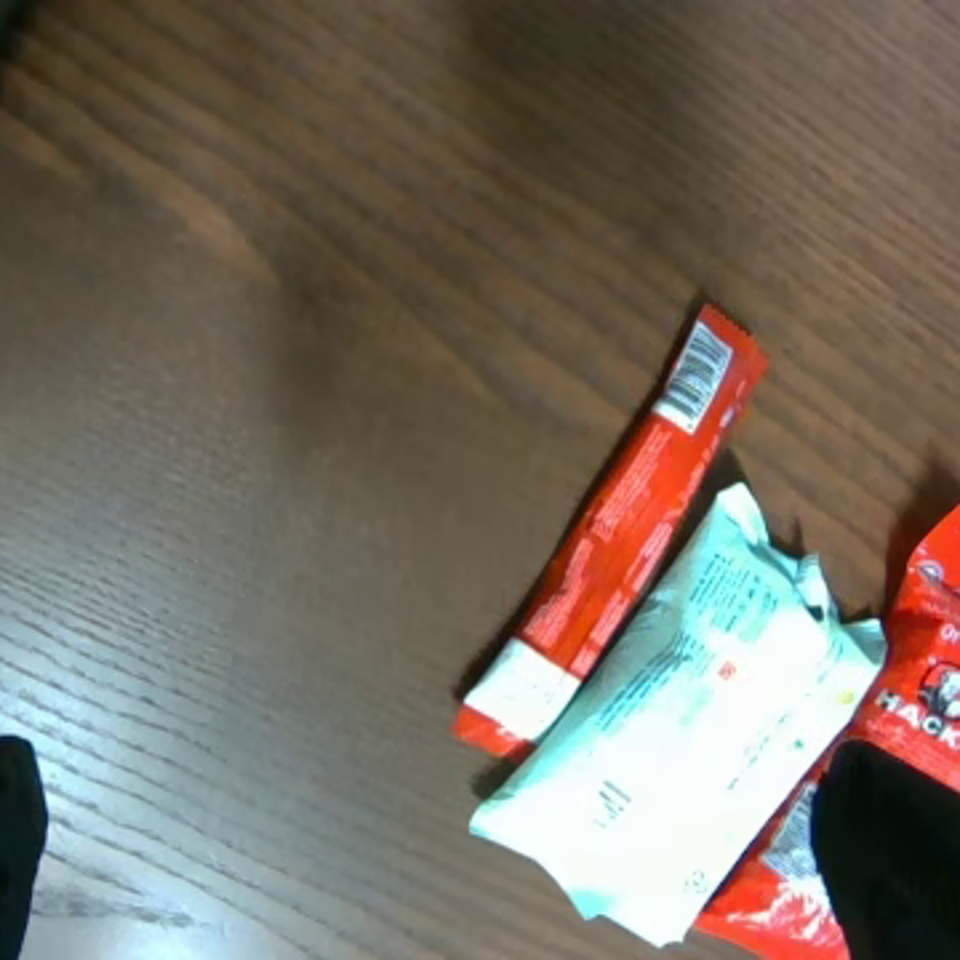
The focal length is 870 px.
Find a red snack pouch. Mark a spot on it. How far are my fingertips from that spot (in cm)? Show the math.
Where the fingertips would meet: at (413, 789), depth: about 9.5 cm
Red snack pouch: at (614, 548), depth: about 26.9 cm
Ahead = object depth - fingertip depth = 26.9 - 9.5 = 17.4 cm
Right of the fingertips: about 6.0 cm
Down from the fingertips: about -1.3 cm
Straight-line distance = sqrt(ahead^2 + right^2 + down^2) = sqrt(17.4^2 + 6.0^2 + (-1.3)^2) = 18.5 cm
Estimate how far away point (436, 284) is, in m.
0.26
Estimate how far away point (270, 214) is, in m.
0.25
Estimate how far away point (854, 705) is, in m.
0.27
